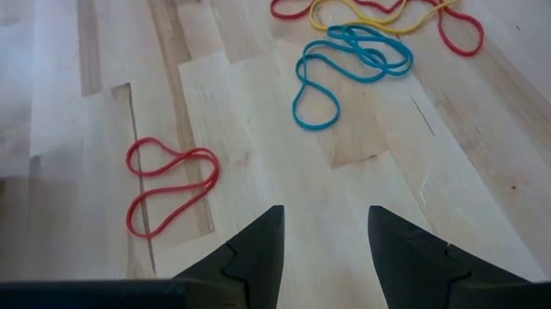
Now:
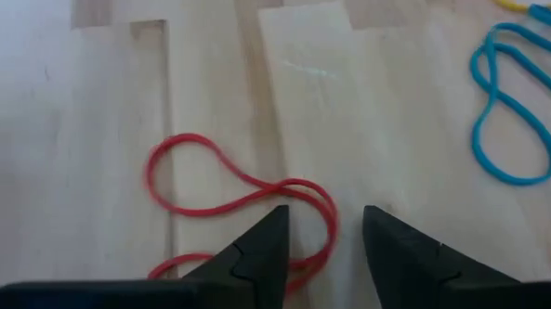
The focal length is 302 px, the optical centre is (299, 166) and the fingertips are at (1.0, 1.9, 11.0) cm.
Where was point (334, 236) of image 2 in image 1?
[218, 170]
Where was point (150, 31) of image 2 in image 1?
[122, 91]
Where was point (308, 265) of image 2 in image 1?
[206, 186]
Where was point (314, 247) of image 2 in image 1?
[208, 177]
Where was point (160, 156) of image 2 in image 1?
[133, 151]
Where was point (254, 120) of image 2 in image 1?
[177, 124]
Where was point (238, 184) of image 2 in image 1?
[171, 156]
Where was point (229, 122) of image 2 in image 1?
[165, 128]
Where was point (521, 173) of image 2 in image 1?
[320, 122]
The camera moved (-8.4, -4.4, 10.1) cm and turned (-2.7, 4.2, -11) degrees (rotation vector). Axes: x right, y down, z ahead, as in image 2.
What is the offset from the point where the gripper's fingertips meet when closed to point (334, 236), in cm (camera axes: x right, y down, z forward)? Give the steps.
In image 1: (218, 170)
Lens distortion: small
Corrected for the turn = (218, 170) rotated by (2.7, -4.2, 11) degrees = (196, 138)
Shift in x = 196 - 334 = -138 px
Pixels from centre = 196 - 299 = -103 px
Depth = (focal length * move right - pixels from centre * move ahead) / shift = (302 * (-8.4) - (-103) * 10.1) / (-138) = (-2536.8 - (-1040.3)) / (-138) = -1496.5 / (-138) = 10.8 cm
Right of the camera = (x - centre x) * depth / focal length = (334 - 299) * 10.8 / 302 = 1.3 cm
Down from the camera = (y - centre y) * depth / focal length = (236 - 166) * 10.8 / 302 = 2.5 cm
From the fingertips = (right, down, depth) - fingertips = (1.3, 2.5, 10.8) - (1.0, 1.9, 11.0) = (0.3, 0.6, -0.2) cm
Between the fingers? yes
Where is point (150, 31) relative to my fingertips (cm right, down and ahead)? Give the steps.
In image 1: (122, 91)
Lens distortion: small
Corrected for the turn = (122, 91) rotated by (2.7, -4.2, 11) degrees = (108, 35)
Shift in x = 108 - 150 = -42 px
Pixels from centre = 108 - 299 = -191 px
Depth = (focal length * move right - pixels from centre * move ahead) / shift = (302 * (-8.4) - (-191) * 10.1) / (-42) = (-2536.8 - (-1929.1)) / (-42) = -607.7 / (-42) = 14.5 cm
Right of the camera ≈ -7.3 cm
Down from the camera ≈ -6.6 cm
From the fingertips = (right, down, depth) - fingertips = (-7.3, -6.6, 14.5) - (1.0, 1.9, 11.0) = (-8.3, -8.5, 3.5) cm
Between the fingers? no
